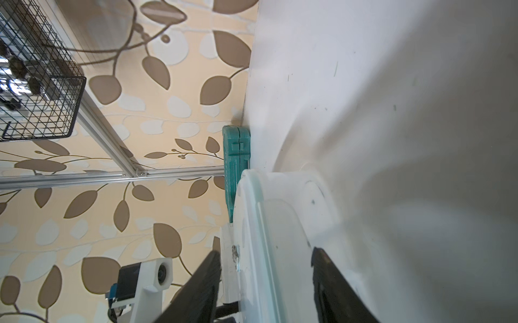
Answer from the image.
<question>Would moving the gripper 7 in in its pointing direction leave it still before the green case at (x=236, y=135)? (yes/no)</question>
<answer>yes</answer>
<question>how much do we shift the wrist sideways to center the fingers on the green case
Use inches.</question>
<answer>It's 2.6 in to the left.</answer>
